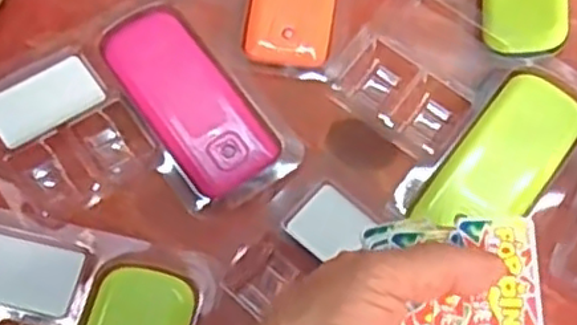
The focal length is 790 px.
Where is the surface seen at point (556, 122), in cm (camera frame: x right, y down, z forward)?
(13.3, -2.0, 38.8)

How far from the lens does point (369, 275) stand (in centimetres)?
26.5

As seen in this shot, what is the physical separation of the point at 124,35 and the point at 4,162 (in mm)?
88

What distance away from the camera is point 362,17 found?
42.4 centimetres

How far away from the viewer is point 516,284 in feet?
0.97

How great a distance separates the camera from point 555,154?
0.38 metres

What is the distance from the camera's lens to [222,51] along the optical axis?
412 millimetres

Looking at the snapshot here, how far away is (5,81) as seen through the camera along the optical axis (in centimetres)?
39.6

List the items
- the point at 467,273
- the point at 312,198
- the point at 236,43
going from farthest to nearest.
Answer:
1. the point at 236,43
2. the point at 312,198
3. the point at 467,273

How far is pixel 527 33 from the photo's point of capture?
403 millimetres

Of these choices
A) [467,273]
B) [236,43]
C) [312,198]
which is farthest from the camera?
[236,43]

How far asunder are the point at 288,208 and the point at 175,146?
0.211ft

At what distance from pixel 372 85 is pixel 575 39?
0.393 ft

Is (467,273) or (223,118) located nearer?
(467,273)

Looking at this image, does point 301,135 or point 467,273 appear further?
point 301,135

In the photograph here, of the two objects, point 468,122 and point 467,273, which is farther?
point 468,122

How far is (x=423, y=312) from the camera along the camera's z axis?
0.29 m

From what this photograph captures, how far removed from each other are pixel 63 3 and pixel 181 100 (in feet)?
0.33

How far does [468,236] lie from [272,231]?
10.4 centimetres

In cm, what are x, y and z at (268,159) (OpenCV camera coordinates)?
(-1.0, -0.1, 38.7)

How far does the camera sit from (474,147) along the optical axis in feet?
1.26

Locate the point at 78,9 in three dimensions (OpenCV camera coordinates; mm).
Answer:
(-115, -84, 440)

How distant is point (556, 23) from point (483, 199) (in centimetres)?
10.3
